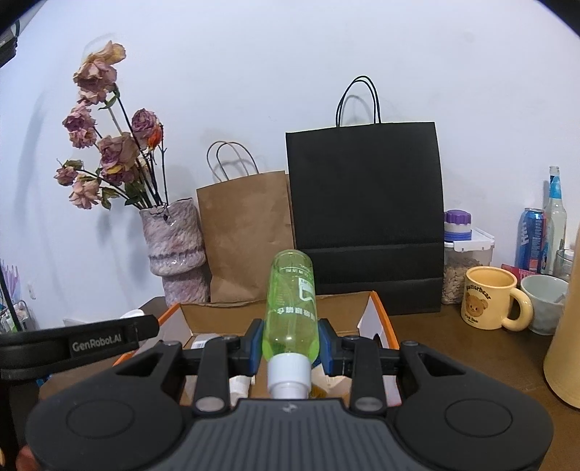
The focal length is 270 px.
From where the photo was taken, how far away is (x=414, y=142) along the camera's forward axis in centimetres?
36.2

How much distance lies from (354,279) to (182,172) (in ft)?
1.498

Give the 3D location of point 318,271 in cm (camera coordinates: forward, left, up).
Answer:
(46.0, -4.6, -1.6)

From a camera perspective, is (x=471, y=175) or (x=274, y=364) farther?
(x=471, y=175)

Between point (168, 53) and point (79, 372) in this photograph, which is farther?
point (168, 53)

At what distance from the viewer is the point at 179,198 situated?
60.0 centimetres

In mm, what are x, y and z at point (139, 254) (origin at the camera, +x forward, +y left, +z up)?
(683, 433, 21)

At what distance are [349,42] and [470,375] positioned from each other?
600 mm

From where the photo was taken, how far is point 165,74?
1.640 feet

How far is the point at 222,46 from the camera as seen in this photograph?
455mm

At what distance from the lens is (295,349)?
11.6 centimetres

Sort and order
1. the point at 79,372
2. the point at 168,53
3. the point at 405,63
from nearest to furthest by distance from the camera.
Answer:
the point at 79,372, the point at 405,63, the point at 168,53

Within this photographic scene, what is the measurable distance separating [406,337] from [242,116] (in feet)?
1.729

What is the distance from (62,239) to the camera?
0.764m

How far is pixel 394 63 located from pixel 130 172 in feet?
1.834

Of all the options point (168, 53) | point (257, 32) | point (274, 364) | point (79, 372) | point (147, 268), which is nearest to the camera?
point (274, 364)

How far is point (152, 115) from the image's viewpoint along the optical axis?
367 millimetres

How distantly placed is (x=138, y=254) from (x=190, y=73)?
20.05 inches

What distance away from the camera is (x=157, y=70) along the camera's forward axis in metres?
0.498

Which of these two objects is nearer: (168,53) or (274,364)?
(274,364)

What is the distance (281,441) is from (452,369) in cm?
5.8

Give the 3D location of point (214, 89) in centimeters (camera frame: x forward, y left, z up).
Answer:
(49.8, 17.4, 38.7)

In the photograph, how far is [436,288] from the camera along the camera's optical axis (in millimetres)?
416
